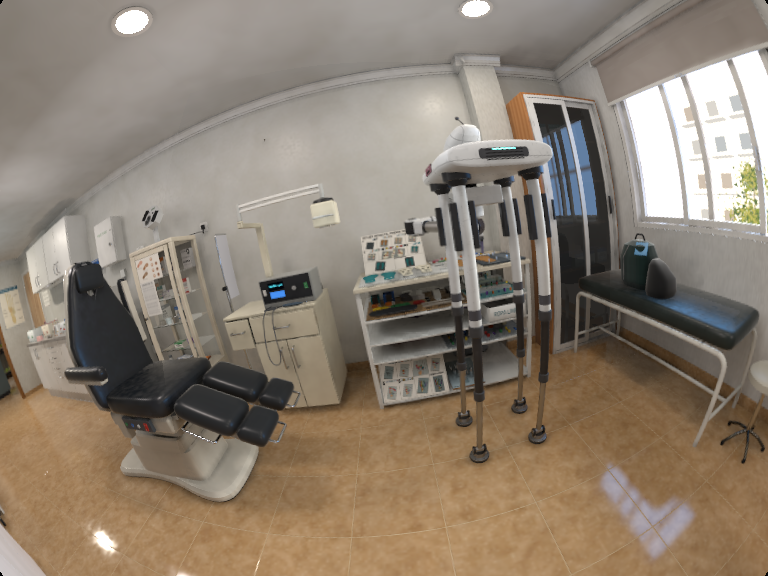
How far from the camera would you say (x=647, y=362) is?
4.473ft

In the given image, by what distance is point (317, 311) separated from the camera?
1739 mm

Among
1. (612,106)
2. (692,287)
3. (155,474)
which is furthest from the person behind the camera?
(612,106)

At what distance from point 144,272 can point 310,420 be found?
5.635 ft

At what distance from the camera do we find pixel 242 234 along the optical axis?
2096mm

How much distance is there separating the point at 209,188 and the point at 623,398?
331.9 cm

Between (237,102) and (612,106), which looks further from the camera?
(237,102)

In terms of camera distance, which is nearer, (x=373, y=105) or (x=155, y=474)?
(x=155, y=474)

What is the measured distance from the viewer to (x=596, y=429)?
1.063m

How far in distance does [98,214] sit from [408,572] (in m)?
3.963

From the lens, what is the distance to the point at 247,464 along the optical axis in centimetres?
124.7

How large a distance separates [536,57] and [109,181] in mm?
4240

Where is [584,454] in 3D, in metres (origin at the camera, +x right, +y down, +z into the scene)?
(0.933, 0.775, 0.952)

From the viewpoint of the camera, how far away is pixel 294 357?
1691 millimetres

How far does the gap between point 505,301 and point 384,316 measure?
0.909 meters

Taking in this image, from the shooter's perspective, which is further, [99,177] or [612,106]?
[99,177]

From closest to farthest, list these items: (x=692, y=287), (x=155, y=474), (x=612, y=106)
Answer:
(x=692, y=287) → (x=155, y=474) → (x=612, y=106)

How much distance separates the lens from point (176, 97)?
1.326 m

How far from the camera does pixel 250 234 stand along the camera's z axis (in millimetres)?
2098

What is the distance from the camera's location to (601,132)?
5.017 feet

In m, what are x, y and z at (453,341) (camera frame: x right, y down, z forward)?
(0.436, 0.335, 1.748)

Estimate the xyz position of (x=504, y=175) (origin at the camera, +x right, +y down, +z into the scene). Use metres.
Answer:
(0.480, -0.448, 1.018)

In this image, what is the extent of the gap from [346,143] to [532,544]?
8.319ft
